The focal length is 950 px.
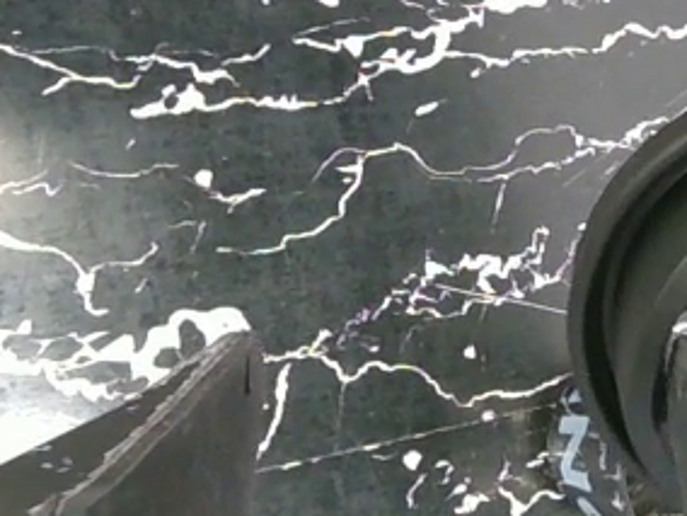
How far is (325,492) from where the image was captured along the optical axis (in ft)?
1.214

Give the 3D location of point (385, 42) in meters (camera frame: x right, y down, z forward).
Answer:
(0.018, -0.090, 0.394)

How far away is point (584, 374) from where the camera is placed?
15.9 centimetres

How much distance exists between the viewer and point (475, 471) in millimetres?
382

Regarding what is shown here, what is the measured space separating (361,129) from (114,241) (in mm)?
105

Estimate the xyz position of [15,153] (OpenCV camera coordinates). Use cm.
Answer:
(-11.8, -3.8, 36.3)

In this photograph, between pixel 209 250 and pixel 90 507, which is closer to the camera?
pixel 90 507

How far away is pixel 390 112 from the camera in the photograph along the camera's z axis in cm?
39.2

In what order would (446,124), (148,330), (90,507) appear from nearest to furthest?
1. (90,507)
2. (148,330)
3. (446,124)

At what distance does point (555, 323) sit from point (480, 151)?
7.9cm

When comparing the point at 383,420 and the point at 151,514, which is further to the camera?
the point at 383,420

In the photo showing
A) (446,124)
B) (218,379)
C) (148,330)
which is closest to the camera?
(218,379)

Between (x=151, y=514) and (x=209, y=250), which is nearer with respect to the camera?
(x=151, y=514)

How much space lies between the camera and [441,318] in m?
0.386

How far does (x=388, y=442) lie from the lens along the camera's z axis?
377mm

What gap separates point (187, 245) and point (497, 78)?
5.81 inches

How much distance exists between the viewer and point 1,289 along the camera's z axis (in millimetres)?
356

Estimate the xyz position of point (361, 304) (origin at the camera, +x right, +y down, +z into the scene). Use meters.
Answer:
(0.008, 0.018, 0.381)

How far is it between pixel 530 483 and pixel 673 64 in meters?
0.200

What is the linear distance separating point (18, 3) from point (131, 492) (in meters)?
0.313

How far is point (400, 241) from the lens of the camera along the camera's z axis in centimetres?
38.7

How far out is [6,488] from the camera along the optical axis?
3.63 inches

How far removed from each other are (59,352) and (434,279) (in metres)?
0.144
